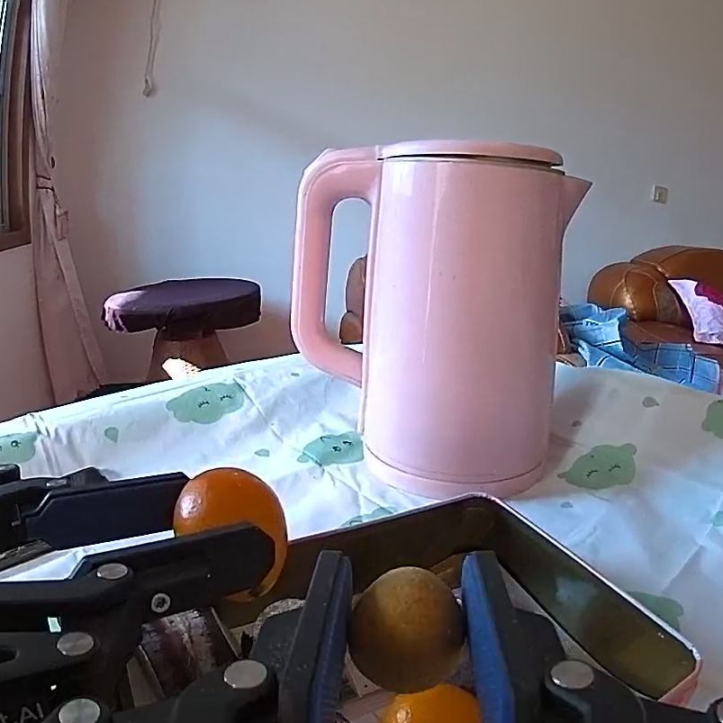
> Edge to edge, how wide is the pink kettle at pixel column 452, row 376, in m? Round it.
Approx. 0.18 meters
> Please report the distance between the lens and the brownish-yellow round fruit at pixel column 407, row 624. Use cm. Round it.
Approx. 11 centimeters
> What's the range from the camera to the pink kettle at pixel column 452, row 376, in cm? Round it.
Approx. 35 centimeters
